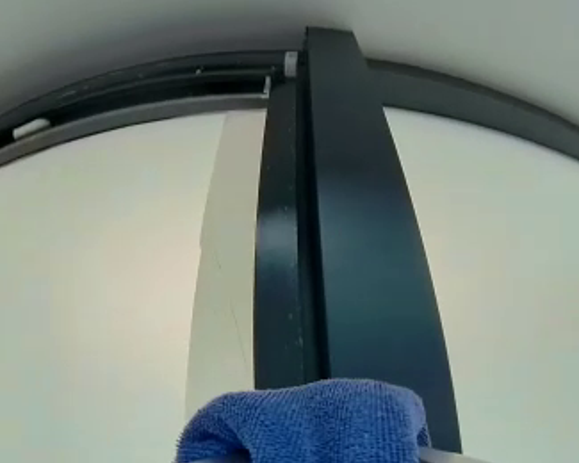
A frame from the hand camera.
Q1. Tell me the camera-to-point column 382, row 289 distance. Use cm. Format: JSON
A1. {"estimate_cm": 15.7}

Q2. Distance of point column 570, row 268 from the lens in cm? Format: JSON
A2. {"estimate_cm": 30.0}

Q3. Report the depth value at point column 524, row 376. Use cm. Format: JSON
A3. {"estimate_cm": 20.9}

